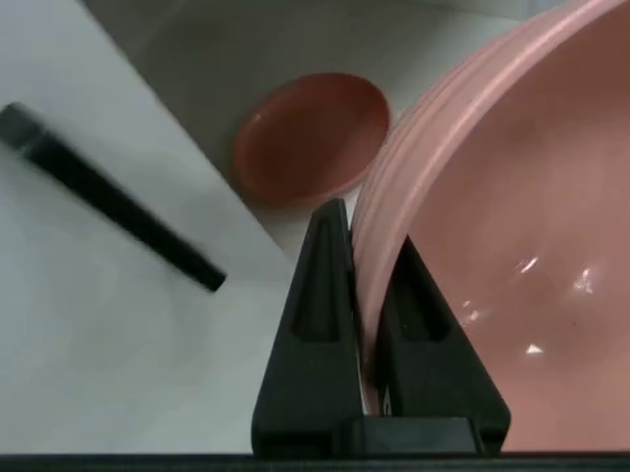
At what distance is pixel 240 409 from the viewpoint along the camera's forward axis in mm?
269

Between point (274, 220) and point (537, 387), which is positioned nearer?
point (537, 387)

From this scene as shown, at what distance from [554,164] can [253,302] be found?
0.522ft

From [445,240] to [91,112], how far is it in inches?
4.98

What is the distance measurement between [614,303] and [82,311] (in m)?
0.204

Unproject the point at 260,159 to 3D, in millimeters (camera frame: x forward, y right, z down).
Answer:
(438, -54, -77)

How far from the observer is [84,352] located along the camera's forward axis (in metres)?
0.169

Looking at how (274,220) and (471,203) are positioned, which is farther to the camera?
(274,220)

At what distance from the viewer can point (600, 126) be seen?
0.147 meters

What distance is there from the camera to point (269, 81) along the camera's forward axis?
534 mm

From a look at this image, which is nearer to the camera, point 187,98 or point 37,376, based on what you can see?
point 37,376

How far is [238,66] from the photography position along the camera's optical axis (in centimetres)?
56.9

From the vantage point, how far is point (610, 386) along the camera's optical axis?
0.155 metres

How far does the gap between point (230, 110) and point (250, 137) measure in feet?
0.333

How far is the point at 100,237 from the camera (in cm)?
15.6

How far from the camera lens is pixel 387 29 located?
51.6 centimetres

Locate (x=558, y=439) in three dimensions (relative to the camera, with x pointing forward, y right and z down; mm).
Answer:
(146, 85, 71)
